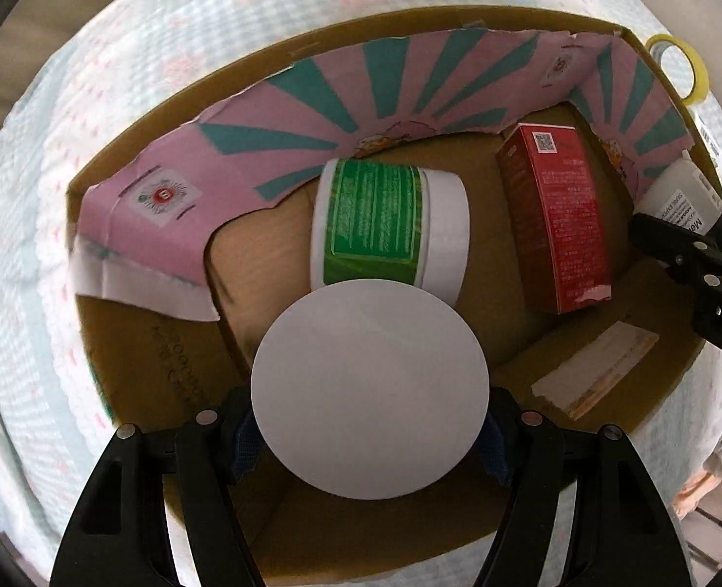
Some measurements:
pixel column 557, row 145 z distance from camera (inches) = 4.9
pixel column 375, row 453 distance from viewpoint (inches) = 2.9
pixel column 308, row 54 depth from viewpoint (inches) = 3.0
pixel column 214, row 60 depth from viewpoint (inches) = 6.6
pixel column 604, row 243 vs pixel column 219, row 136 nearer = pixel column 219, row 136
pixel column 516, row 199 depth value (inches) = 5.8
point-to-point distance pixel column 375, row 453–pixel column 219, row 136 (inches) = 4.7
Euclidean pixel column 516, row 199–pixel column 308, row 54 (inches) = 5.2
